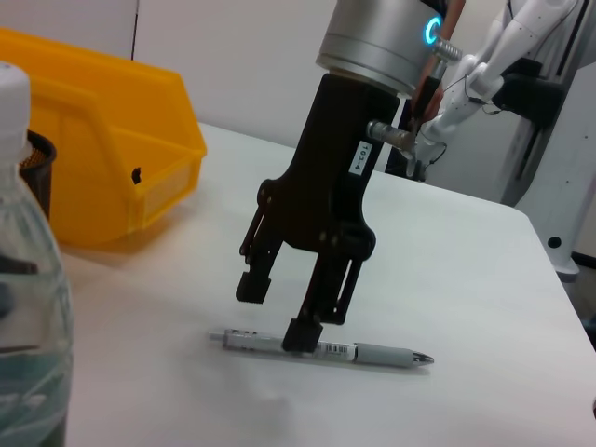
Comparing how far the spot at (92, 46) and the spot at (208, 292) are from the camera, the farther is the spot at (92, 46).
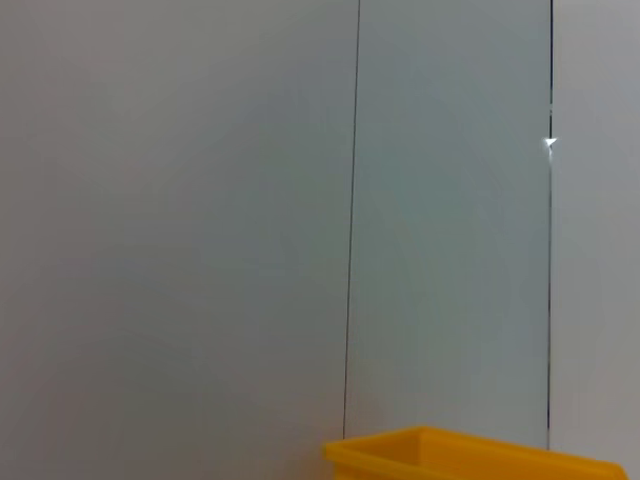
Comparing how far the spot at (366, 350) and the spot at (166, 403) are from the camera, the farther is the spot at (366, 350).
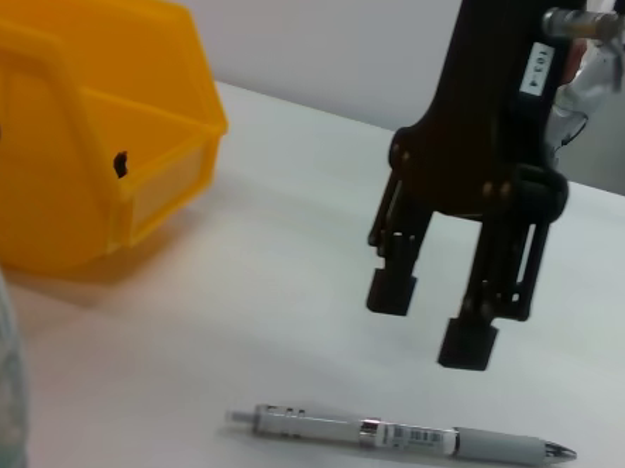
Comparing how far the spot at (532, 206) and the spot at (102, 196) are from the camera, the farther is the spot at (102, 196).
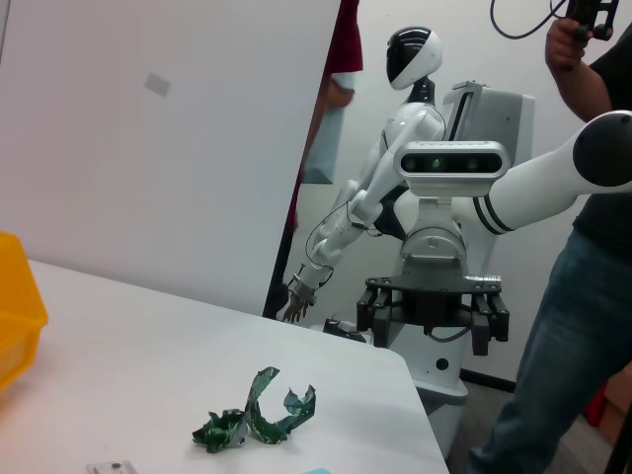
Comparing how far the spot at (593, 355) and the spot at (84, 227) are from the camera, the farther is the spot at (593, 355).
